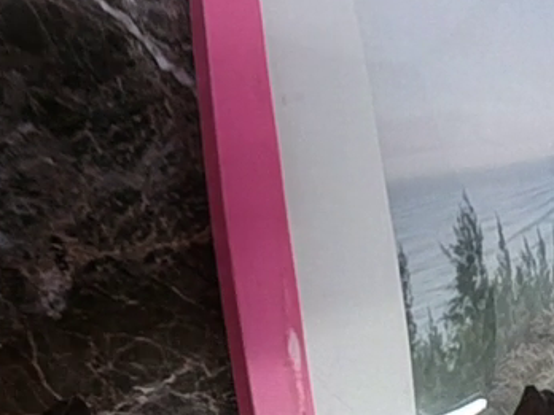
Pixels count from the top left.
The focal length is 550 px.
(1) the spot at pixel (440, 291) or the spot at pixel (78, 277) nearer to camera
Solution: Between the spot at pixel (440, 291) and the spot at pixel (78, 277), the one more in the foreground is the spot at pixel (78, 277).
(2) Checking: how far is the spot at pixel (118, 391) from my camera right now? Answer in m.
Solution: The camera is separated from the spot at pixel (118, 391) by 0.168 meters.
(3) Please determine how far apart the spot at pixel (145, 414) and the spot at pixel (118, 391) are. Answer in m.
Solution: The segment joining the spot at pixel (145, 414) and the spot at pixel (118, 391) has a length of 0.012 meters.
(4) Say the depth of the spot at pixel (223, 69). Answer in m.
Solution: The z-distance from the camera to the spot at pixel (223, 69) is 0.175 meters.
